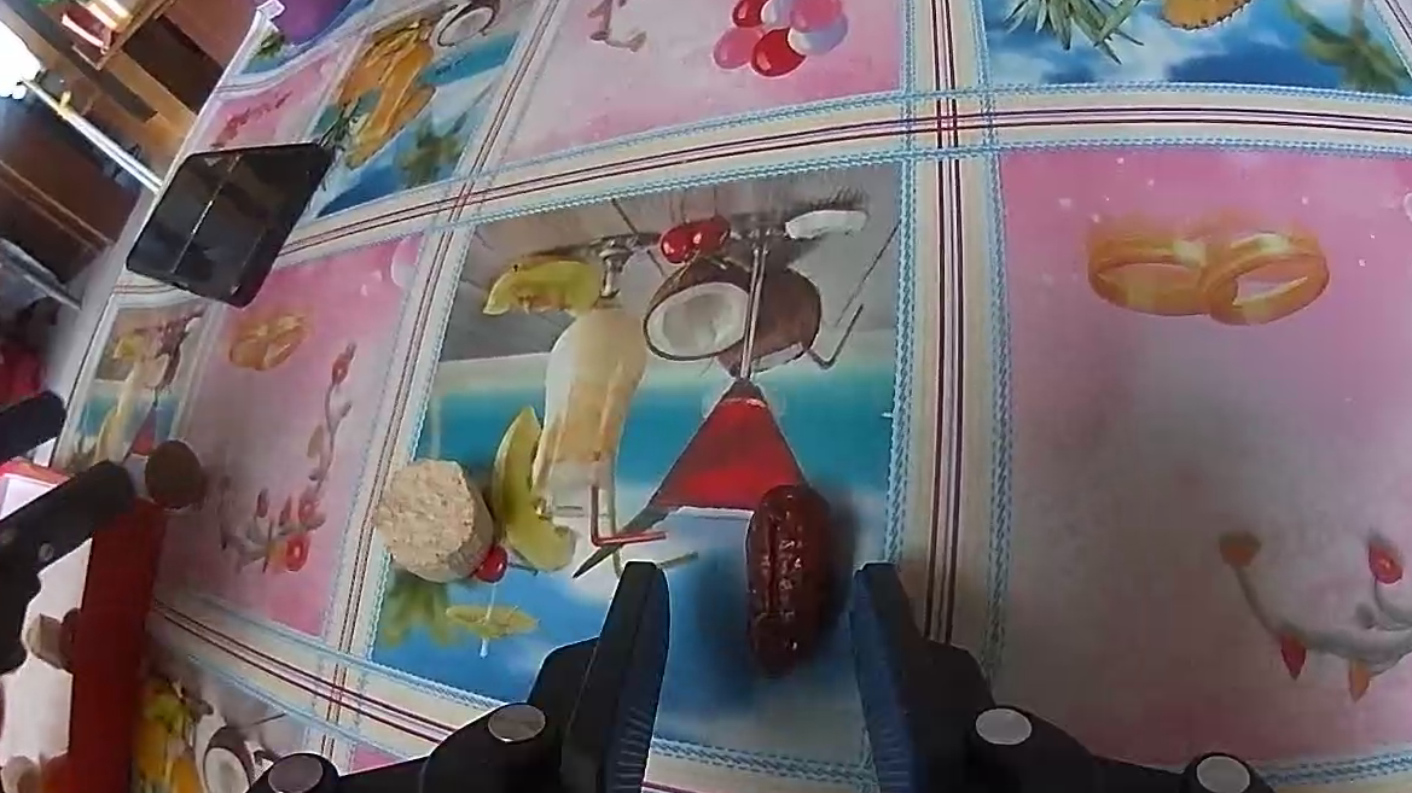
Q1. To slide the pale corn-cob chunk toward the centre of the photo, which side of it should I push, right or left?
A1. left

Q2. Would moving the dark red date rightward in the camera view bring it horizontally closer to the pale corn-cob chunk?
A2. no

